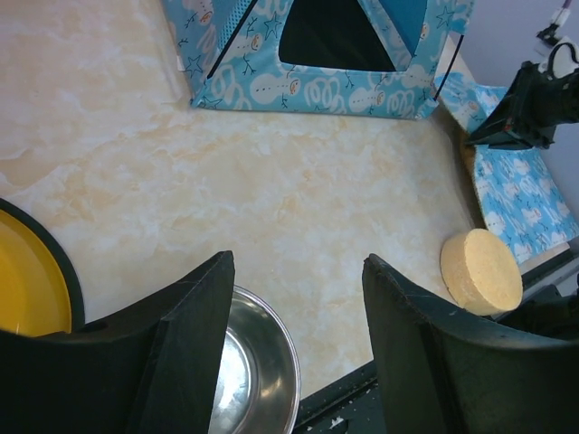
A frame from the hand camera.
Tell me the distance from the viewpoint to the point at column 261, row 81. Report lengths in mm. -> 373
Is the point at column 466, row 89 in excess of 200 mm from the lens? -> yes
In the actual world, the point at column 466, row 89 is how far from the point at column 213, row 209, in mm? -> 474
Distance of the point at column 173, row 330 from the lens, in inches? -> 3.2
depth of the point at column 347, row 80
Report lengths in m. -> 0.432
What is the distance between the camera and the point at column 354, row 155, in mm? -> 456
